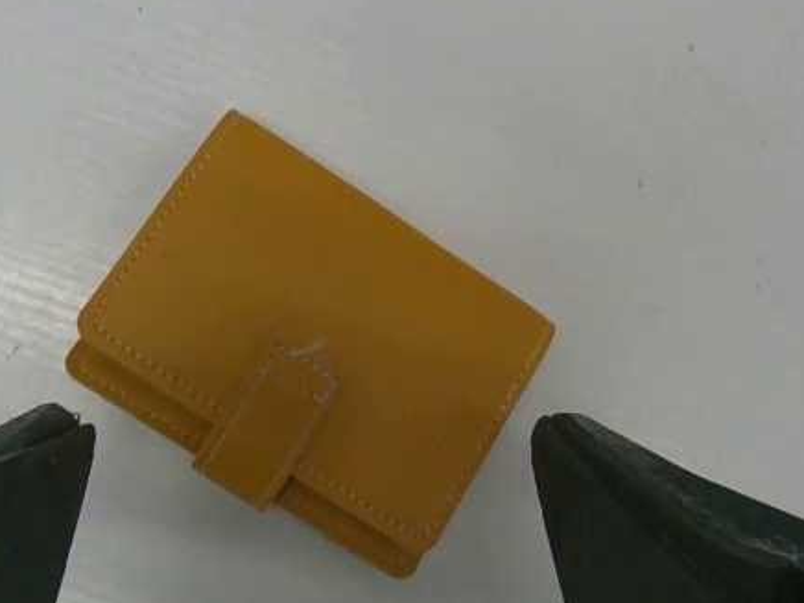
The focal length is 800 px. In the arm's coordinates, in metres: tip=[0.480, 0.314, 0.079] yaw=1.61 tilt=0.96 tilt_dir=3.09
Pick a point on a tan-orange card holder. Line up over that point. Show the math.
Tan-orange card holder: at (297, 340)
Going straight down, the gripper lands at: (290, 419)
Error right in the picture: about 0.002 m
Error up in the picture: about 0.019 m
Picture right, in the arm's axes = (cos(yaw), sin(yaw)) = (cos(1.61), sin(1.61)) = (-0.039, 0.999)
Picture up, in the arm's axes = (-sin(yaw), cos(yaw)) = (-0.999, -0.039)
Move = error right * picture right + error up * picture up = 0.002 * (-0.039, 0.999) + 0.019 * (-0.999, -0.039) = (-0.019, 0.001) m
New position = tip + move = (0.480, 0.314) + (-0.019, 0.001) = (0.461, 0.315) m
Distance to move = sqrt((-0.019)^2 + 0.001^2) = 0.019 m
Lined up before the move (within 0.02 m)? 0.019 < 0.02, so yes
